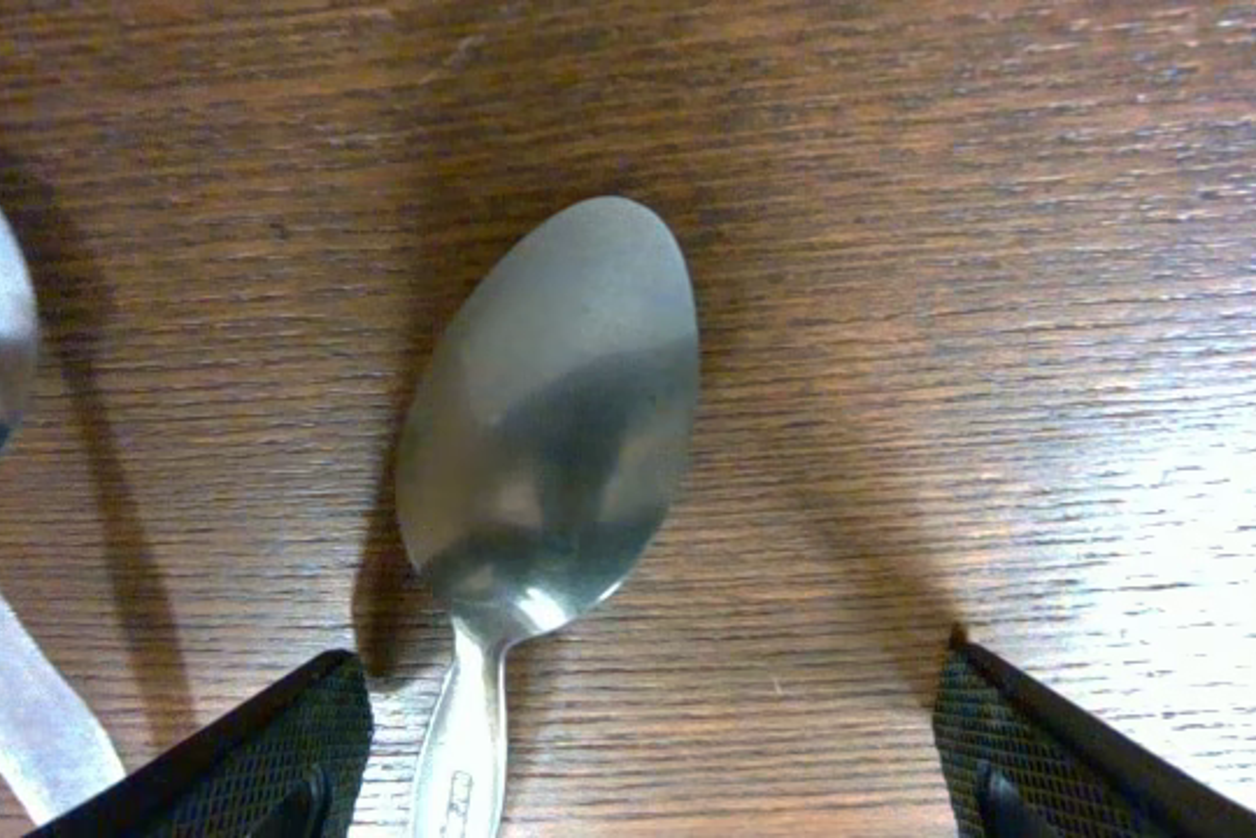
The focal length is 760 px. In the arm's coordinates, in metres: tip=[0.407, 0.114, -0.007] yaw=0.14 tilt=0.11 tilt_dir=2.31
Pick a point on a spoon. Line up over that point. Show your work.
Spoon: pixel (554, 403)
Spot straight below the gripper: (651, 671)
Offset right in the image ≈ -0.010 m
Offset up in the image ≈ 0.040 m
Image right, in the arm's axes = (cos(yaw), sin(yaw)) = (cos(0.14), sin(0.14)) = (0.990, 0.140)
Image up, in the arm's axes = (-sin(yaw), cos(yaw)) = (-0.140, 0.990)
Move = offset right · image right + offset up · image up = -0.010 · (0.990, 0.140) + 0.040 · (-0.140, 0.990) = (-0.016, 0.038) m
Target = tip + move = (0.407, 0.114) + (-0.016, 0.038) = (0.391, 0.152) m
Distance to move = √((-0.016)² + 0.038²) = 0.041 m
Already lined up (within 0.02 m)? 0.041 ≥ 0.02, so no
